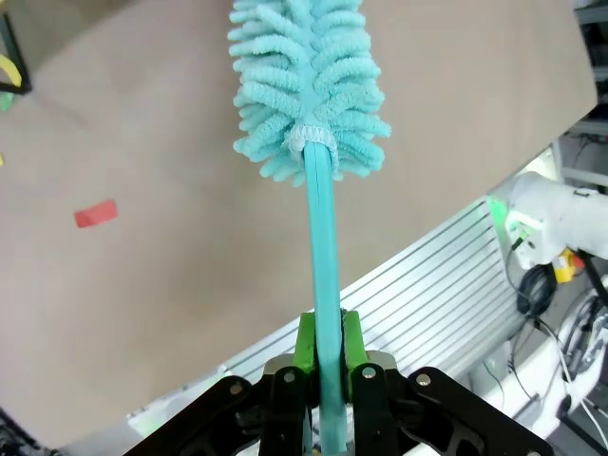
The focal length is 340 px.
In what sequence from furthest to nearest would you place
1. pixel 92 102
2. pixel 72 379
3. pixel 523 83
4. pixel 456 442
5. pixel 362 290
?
pixel 362 290
pixel 523 83
pixel 72 379
pixel 92 102
pixel 456 442

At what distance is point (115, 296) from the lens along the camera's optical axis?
346mm

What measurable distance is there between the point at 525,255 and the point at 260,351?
589mm

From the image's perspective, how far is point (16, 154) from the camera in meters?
0.272

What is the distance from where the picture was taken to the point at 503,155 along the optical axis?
43.6 cm

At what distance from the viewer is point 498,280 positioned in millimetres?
699

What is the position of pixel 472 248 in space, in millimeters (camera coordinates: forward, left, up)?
(650, -336, -31)

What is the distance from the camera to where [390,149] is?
15.20 inches

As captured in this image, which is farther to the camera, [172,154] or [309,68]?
[172,154]

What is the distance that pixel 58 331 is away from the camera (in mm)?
334

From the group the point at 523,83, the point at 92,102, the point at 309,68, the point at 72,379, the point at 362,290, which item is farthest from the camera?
the point at 362,290

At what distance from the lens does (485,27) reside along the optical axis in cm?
37.4

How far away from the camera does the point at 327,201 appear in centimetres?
12.5

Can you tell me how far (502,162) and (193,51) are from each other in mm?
427

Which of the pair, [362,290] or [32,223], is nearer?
[32,223]

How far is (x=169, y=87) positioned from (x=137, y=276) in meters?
0.204

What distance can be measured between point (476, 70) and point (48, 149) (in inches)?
20.74

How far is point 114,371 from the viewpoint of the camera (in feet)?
1.204

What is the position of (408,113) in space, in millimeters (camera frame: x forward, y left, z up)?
(380, -120, 142)

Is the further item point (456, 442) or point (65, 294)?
point (65, 294)

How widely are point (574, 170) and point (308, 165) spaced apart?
224.6 centimetres

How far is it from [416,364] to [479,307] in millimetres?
192

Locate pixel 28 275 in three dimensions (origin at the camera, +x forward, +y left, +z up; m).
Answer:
(0.307, 0.329, -0.049)
